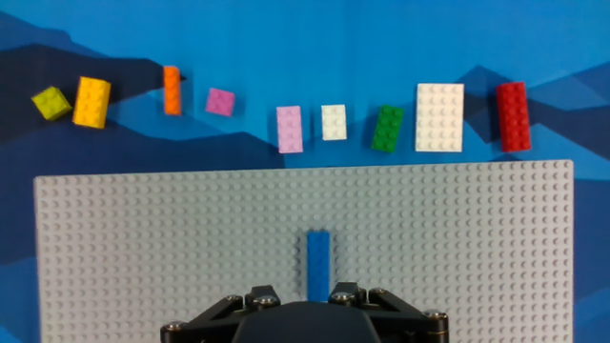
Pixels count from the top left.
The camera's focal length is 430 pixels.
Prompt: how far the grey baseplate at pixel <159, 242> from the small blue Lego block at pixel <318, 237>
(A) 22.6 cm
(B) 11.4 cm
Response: B

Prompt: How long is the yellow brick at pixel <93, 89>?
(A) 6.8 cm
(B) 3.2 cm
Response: B

